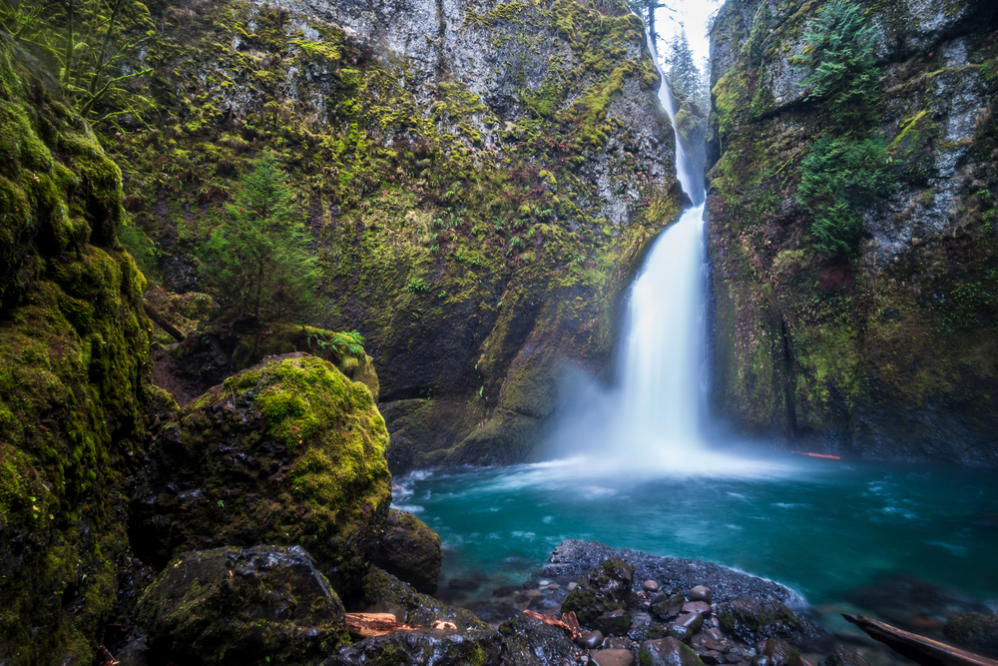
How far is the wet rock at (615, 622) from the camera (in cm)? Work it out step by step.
Endpoints: (593, 622), (632, 622)
Real size ~ 39.6 cm
Apparent size = 632 - 593 = 39 px
Focal length ~ 410 px
Depth = focal length * real size / apparent size = 410 * 39.6 / 39 = 416.3 cm
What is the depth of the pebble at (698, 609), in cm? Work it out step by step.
Endpoints: (682, 605), (712, 612)
Real size ~ 33.7 cm
Apparent size = sqrt((712 - 682)**2 + (612 - 605)**2) = 31 px
Depth = focal length * real size / apparent size = 410 * 33.7 / 31 = 445.7 cm
